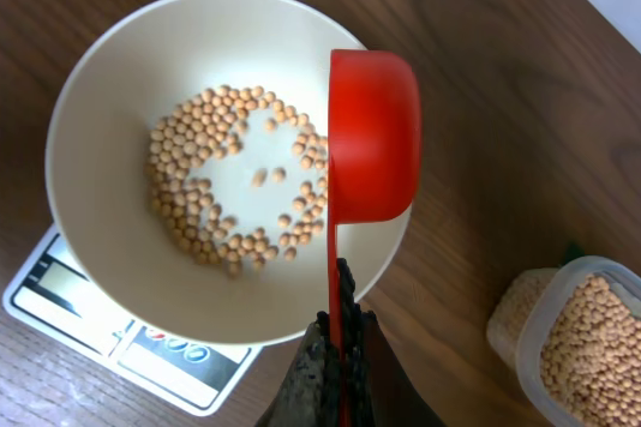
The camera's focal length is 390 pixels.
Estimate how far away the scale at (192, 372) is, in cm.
24.3
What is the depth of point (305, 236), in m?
0.249
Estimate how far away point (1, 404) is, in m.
0.246
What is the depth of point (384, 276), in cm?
30.8
